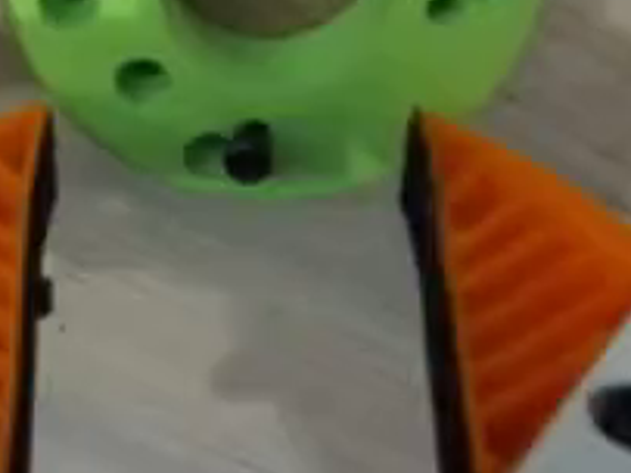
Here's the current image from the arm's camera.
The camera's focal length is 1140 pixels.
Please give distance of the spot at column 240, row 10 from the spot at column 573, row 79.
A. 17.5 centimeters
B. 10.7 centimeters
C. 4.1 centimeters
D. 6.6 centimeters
D
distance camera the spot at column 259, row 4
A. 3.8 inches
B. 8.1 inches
B
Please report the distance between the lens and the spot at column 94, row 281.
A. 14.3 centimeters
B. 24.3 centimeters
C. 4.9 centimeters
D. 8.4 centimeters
B
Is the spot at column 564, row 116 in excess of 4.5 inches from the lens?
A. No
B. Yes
B
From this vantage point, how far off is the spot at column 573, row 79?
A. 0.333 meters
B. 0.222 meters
B
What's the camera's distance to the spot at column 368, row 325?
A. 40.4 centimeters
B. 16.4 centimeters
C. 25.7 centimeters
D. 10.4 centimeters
C
